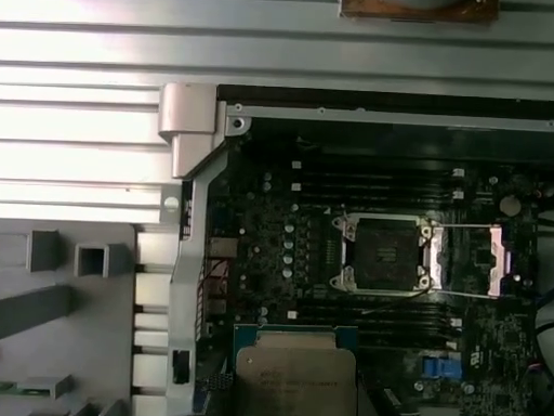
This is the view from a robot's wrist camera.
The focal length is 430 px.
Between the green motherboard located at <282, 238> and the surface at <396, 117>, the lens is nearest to the surface at <396, 117>.
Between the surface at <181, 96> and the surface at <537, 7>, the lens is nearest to the surface at <181, 96>.
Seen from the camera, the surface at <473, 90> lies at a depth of 44 centimeters.
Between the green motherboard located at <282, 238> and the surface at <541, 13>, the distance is 35 centimeters.
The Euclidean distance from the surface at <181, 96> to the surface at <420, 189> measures 24 centimeters.
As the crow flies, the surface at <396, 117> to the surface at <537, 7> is 31 centimeters.
